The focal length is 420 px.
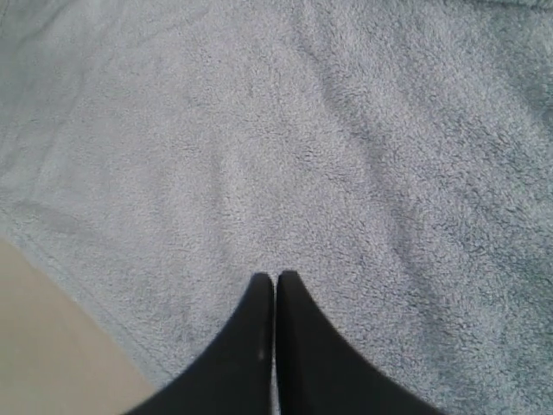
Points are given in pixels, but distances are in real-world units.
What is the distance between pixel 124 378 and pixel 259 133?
6.67 inches

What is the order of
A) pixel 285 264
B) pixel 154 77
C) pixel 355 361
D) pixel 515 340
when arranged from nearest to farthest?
1. pixel 355 361
2. pixel 515 340
3. pixel 285 264
4. pixel 154 77

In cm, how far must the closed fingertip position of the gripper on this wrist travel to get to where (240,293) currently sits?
11.4

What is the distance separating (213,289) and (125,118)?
0.459 ft

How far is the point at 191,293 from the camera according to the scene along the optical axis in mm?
250

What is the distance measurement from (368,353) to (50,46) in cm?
33.1

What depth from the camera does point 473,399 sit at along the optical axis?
17.3 cm

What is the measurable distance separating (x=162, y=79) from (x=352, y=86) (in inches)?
5.45

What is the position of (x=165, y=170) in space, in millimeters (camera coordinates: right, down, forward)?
(-71, -17, 277)

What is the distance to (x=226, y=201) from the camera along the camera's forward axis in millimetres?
252

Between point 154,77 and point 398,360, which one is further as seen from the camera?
point 154,77

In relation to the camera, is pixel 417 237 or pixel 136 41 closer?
pixel 417 237

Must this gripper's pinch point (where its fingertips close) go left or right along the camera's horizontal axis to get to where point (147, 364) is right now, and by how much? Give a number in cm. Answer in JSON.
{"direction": "left", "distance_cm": 7.5}

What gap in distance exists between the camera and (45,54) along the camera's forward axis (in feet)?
1.146

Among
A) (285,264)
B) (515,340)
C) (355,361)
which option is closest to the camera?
(355,361)

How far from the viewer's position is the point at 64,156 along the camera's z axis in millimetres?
320

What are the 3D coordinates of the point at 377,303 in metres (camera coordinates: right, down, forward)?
(0.046, 0.048, 0.197)

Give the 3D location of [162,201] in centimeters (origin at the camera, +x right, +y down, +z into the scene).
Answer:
(-7.2, 0.3, 27.2)

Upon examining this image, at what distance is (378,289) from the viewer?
19.7 centimetres

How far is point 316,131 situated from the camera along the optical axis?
0.778 feet

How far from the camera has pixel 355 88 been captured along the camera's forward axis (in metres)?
0.218

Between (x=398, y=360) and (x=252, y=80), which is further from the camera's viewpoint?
(x=252, y=80)

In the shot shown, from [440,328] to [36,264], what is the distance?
281 millimetres

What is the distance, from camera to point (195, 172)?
0.267 m

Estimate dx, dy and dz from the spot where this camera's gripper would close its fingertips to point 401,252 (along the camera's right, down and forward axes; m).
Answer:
(0.057, -0.008, 0.075)

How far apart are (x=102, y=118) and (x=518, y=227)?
26.7 centimetres

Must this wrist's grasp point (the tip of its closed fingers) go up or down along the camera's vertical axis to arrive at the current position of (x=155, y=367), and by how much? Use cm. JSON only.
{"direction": "down", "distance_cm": 6.6}
